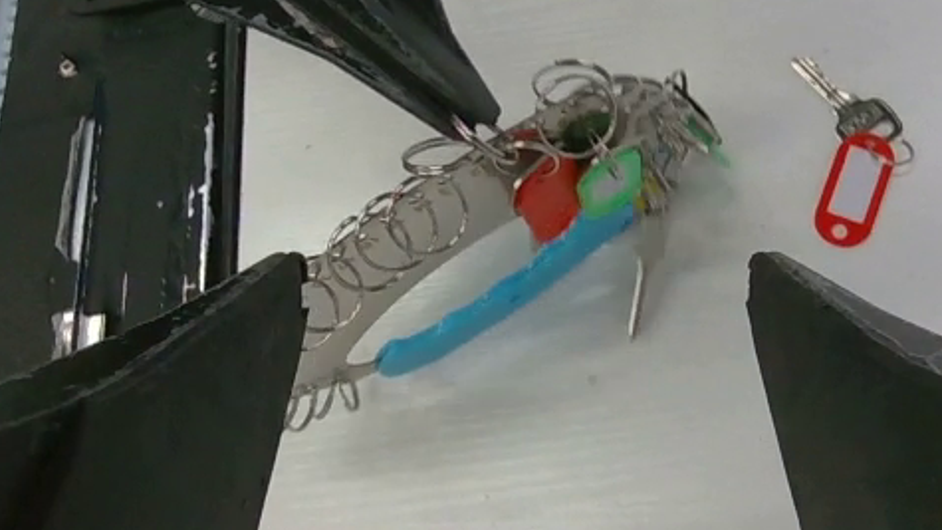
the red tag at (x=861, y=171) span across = 2 cm
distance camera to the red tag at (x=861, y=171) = 31 cm
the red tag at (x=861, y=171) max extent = 5 cm
